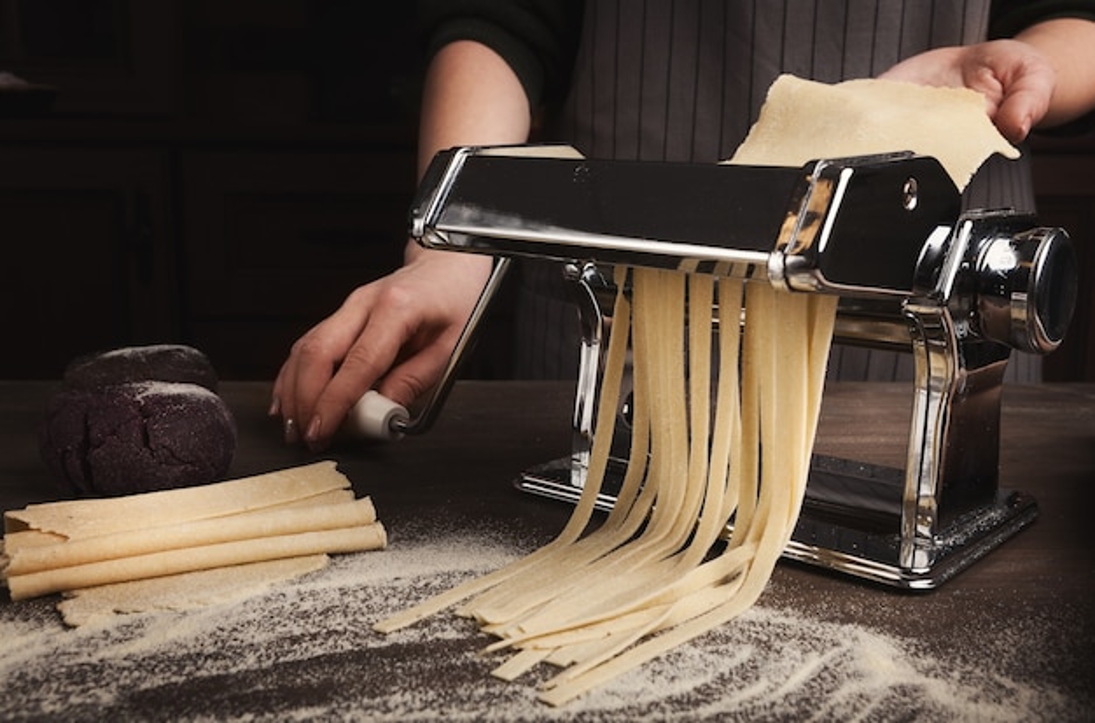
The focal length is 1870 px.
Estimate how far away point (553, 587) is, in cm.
68.5
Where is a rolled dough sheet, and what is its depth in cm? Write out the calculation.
Pixel: (873, 125)
Opposite edges: (758, 121), (999, 132)
Span in pixels = √((999 − 758)² + (132 − 121)²) = 241 px
Real span ≈ 9.0 cm
Distance from the camera = focal length × real span / span in pixels = 1870 × 9.0 / 241 = 69.8 cm
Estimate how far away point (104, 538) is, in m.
0.693
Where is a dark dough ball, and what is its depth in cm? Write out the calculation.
Pixel: (137, 438)
Opposite edges: (41, 442), (235, 433)
Span in pixels = √((235 − 41)² + (442 − 433)²) = 194 px
Real span ≈ 7.9 cm
Distance from the camera = focal length × real span / span in pixels = 1870 × 7.9 / 194 = 76.1 cm
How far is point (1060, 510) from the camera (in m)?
0.780
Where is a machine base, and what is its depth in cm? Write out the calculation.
Pixel: (847, 519)
Opposite edges: (518, 480), (1025, 526)
Span in pixels = √((1025 − 518)² + (526 − 480)²) = 509 px
Real span ≈ 20.2 cm
Distance from the camera = focal length × real span / span in pixels = 1870 × 20.2 / 509 = 74.2 cm
